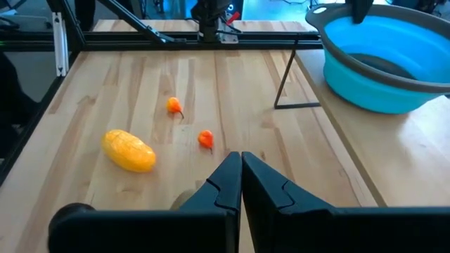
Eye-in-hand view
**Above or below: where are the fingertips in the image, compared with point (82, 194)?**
above

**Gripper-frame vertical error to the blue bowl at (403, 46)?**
up by 4.6 cm

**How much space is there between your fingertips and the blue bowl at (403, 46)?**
39.4 cm

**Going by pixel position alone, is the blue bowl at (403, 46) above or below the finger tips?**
above

